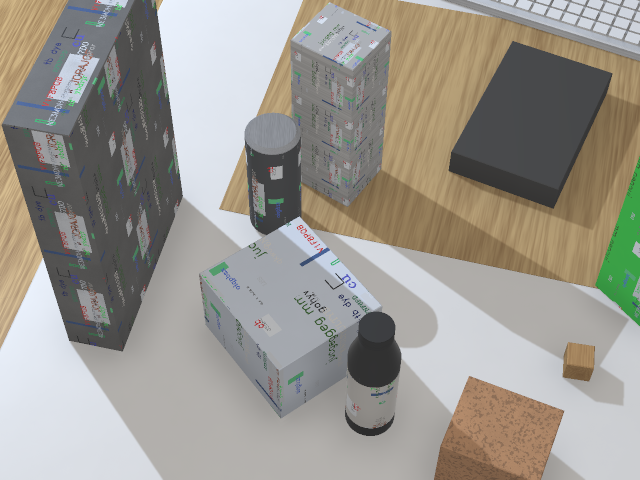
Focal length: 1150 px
The point at (632, 450) — depth (metres)? 1.029 m.
Q: distance between the point at (92, 263) and the box at (286, 313) (metres)? 0.174 m.
What depth does the camera see the box at (286, 313) at (metres)? 1.012 m.
